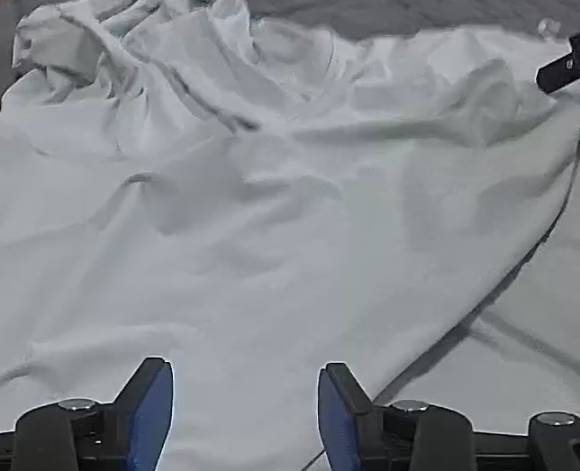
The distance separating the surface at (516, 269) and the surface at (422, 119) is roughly 5.1 inches.
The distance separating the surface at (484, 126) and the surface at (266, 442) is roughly 10.1 inches.
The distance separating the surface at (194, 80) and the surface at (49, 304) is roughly 8.1 inches.
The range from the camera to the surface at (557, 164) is 15.1 inches.
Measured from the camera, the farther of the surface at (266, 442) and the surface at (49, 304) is the surface at (49, 304).
